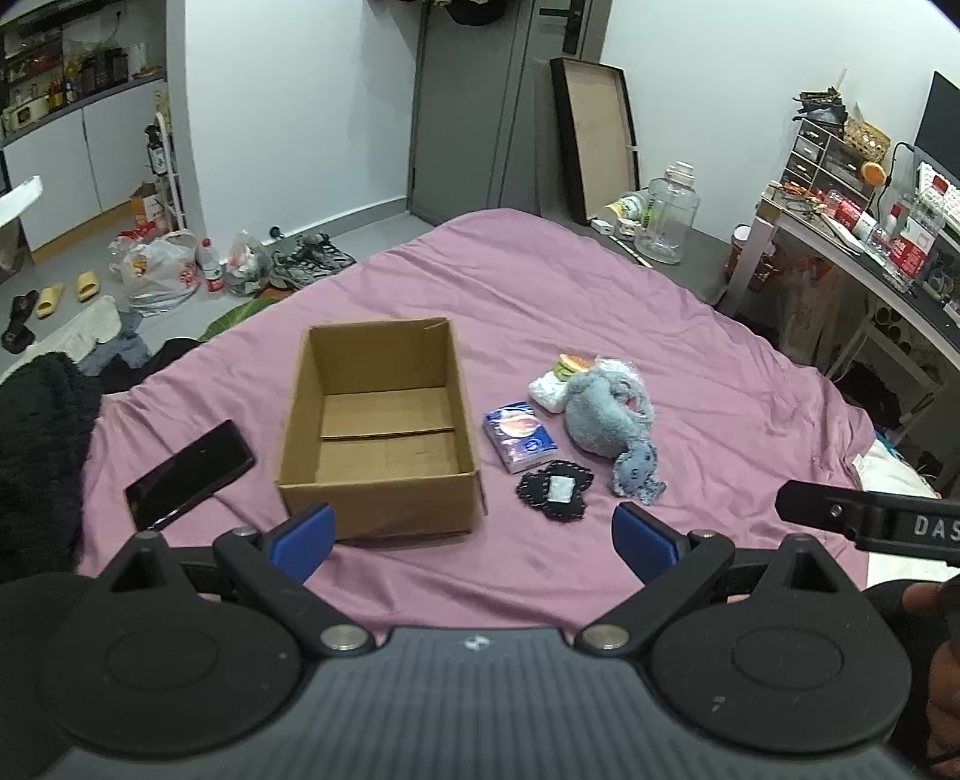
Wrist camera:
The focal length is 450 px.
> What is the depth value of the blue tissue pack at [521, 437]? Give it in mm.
433 mm
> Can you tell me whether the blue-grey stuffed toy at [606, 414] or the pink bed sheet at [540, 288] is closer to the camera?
the blue-grey stuffed toy
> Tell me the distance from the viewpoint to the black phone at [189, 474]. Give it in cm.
39.6 cm
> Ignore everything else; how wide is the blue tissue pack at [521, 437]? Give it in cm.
5.4 cm
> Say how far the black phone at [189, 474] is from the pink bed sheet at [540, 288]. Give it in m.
0.541 m
